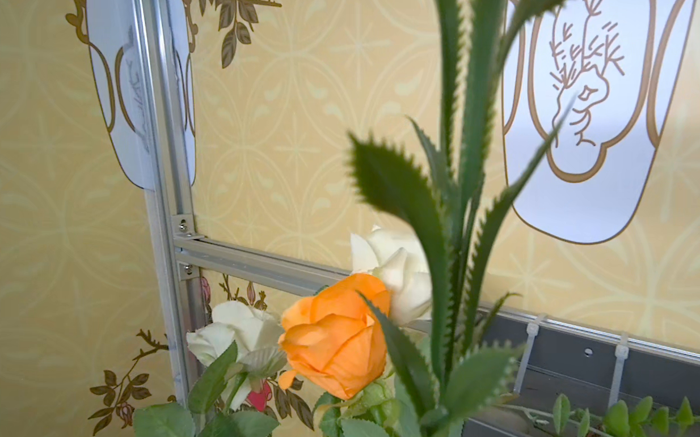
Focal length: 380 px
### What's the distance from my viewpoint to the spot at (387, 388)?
0.195 metres.

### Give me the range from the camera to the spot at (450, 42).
Roughly 0.084 metres.

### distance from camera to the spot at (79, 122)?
The camera is 0.545 metres from the spot at (79, 122).

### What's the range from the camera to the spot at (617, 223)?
Estimated at 0.250 metres.

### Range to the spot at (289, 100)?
That's 0.460 metres.

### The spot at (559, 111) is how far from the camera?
About 0.273 metres.

